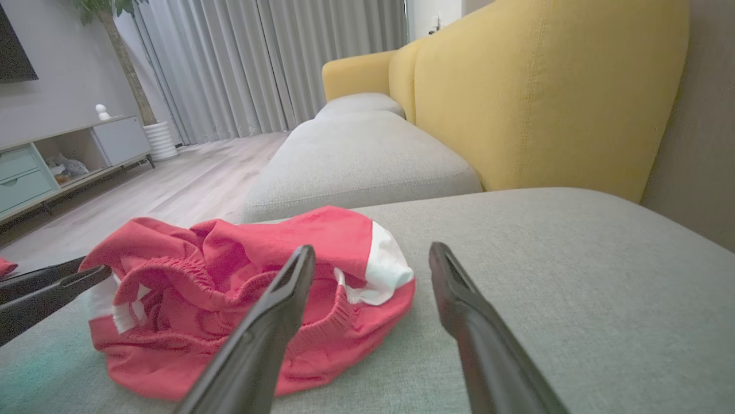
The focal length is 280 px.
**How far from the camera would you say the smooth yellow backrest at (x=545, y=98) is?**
I'd estimate 48.6 cm.

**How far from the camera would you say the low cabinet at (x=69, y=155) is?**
I'd estimate 213.7 cm.

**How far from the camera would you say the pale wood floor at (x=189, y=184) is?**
I'd estimate 203.0 cm.

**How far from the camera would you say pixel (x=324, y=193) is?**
I'd estimate 61.8 cm.

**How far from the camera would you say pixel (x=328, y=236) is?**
I'd estimate 24.1 cm.

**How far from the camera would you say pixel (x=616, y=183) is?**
I'd estimate 55.6 cm.

